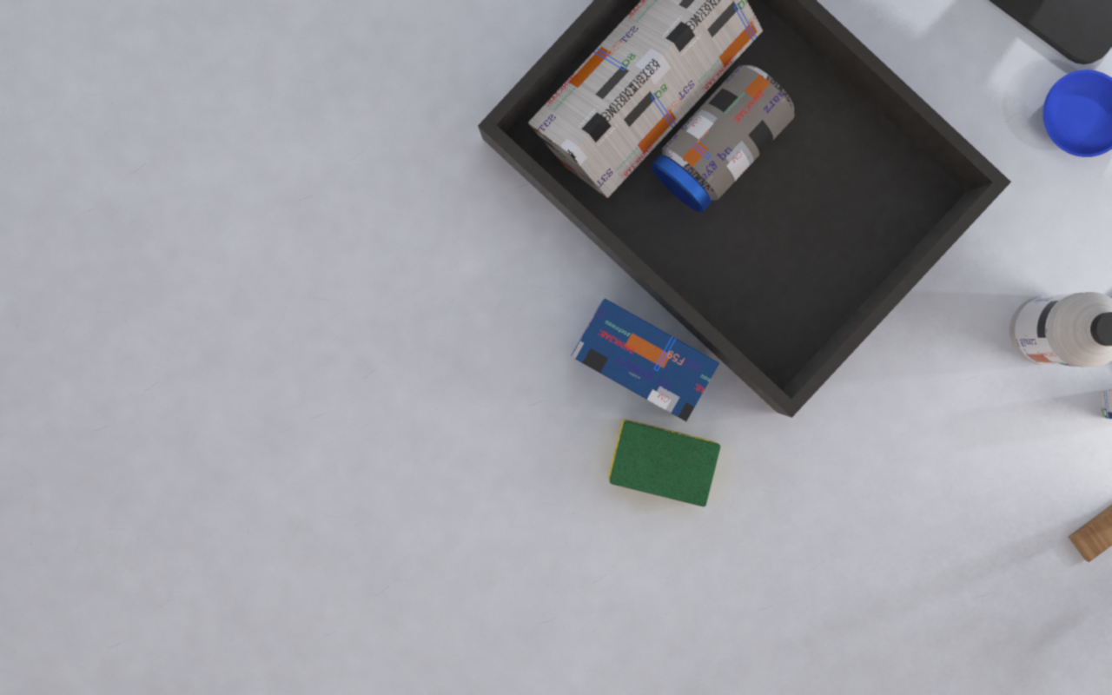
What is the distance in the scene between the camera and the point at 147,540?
1184mm

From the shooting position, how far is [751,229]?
3.868 feet

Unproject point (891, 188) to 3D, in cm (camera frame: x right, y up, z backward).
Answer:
(33.3, 15.8, -117.9)

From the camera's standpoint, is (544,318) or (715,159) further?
(544,318)

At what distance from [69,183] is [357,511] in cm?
43.3

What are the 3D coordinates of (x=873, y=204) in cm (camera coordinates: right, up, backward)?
(31.5, 14.2, -117.9)

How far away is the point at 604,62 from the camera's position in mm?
1108

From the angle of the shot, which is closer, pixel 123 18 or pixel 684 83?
pixel 684 83

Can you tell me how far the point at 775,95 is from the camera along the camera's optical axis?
110.7 centimetres

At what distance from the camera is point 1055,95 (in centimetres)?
117.2

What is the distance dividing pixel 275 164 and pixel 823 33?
0.547 m

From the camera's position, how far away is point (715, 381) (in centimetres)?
118.3

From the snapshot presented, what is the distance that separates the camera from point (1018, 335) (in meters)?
1.159

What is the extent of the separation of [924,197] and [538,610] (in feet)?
1.843

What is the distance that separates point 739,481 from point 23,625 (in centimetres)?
72.9

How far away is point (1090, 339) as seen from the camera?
1.051 meters
